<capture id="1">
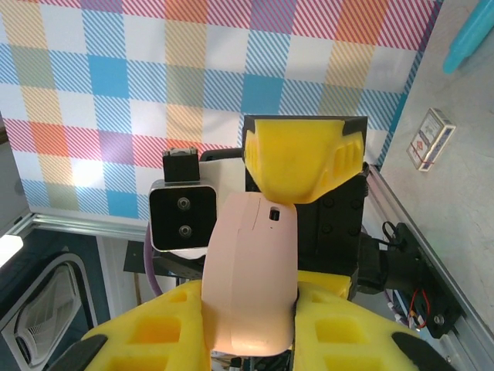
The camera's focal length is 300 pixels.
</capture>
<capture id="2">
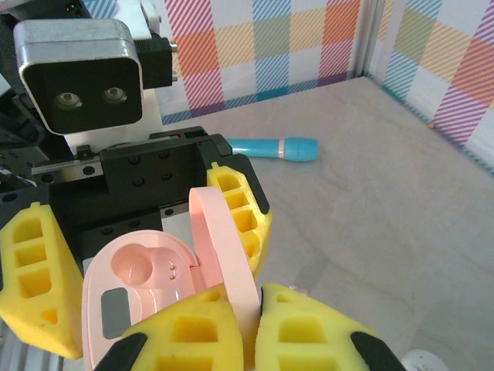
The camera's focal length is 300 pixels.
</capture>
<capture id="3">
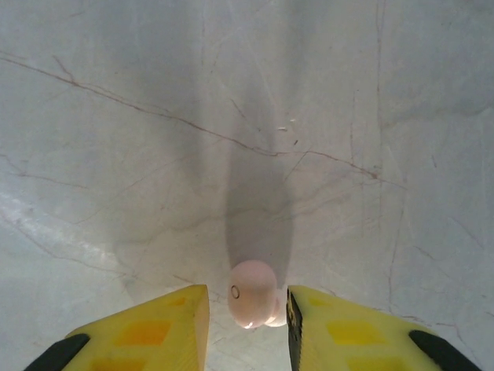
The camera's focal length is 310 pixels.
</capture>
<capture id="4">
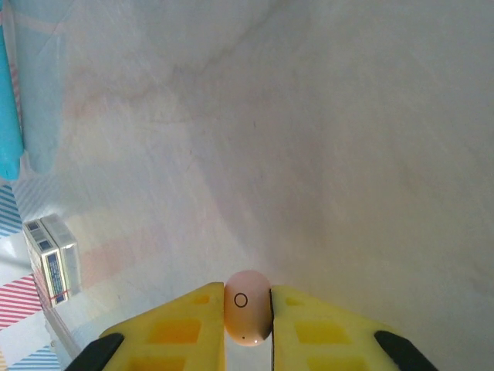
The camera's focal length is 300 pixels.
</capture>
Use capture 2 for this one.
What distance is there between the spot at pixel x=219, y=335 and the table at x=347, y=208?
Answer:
Roughly 0.468 metres.
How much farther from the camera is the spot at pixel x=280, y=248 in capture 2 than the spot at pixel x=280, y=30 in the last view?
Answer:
0.381 metres.
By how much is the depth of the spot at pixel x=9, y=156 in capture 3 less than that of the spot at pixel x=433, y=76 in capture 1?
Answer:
0.446 metres.
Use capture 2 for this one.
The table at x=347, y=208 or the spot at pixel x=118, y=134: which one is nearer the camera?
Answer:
The spot at pixel x=118, y=134.
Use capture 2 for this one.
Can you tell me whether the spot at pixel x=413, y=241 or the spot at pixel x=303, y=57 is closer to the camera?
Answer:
The spot at pixel x=413, y=241.
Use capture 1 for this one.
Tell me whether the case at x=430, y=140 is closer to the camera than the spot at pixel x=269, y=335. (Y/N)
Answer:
N.
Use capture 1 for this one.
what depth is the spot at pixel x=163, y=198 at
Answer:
Roughly 0.182 metres.
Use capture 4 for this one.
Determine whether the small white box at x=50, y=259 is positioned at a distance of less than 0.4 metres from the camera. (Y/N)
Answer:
Y.
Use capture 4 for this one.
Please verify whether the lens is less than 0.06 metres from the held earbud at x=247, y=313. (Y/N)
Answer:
N.
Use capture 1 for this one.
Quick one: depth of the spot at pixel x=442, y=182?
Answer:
Roughly 0.470 metres.
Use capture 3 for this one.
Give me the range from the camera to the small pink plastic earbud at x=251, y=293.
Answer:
Roughly 0.099 metres.
